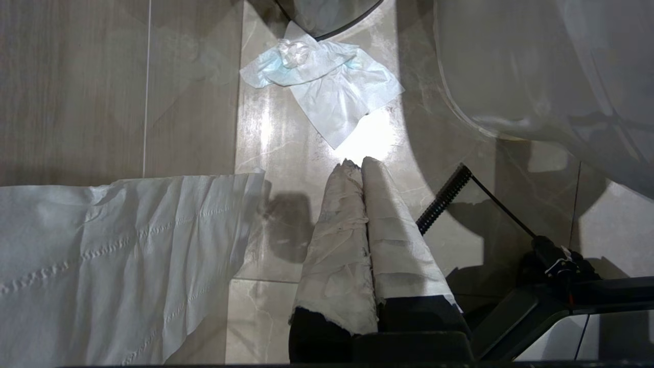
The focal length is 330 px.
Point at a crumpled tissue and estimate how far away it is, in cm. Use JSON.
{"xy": [322, 82], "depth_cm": 57.2}
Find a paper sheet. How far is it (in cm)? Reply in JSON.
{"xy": [102, 255], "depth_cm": 11.2}
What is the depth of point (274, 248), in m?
0.572
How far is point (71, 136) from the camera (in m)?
0.254
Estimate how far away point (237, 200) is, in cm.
25.3
